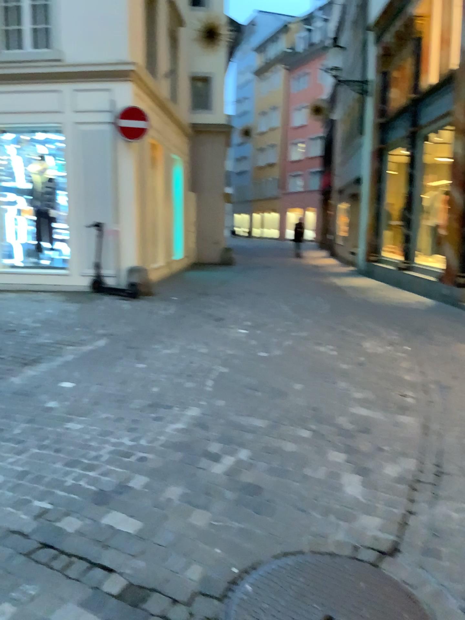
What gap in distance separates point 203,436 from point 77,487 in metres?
0.83

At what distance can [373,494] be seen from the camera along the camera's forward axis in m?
2.50

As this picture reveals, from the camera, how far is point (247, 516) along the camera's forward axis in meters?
2.31

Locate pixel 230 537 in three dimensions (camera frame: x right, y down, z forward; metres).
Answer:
(-0.01, 0.98, 2.16)

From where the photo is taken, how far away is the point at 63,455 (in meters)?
2.83

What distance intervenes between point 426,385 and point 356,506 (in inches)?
77.3

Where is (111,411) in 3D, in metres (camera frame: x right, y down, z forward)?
(-0.80, 0.72, 3.45)

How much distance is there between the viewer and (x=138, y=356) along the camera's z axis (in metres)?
4.79

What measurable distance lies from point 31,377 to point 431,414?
308cm

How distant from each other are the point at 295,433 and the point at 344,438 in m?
0.29

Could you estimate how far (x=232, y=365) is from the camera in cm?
447

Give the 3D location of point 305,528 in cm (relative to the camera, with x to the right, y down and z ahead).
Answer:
(32, 97, 223)

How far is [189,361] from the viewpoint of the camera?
462 centimetres

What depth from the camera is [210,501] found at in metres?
2.41

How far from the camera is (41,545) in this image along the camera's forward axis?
207 cm

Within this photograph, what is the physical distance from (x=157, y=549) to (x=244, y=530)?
1.24 ft

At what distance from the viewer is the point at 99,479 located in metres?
2.56
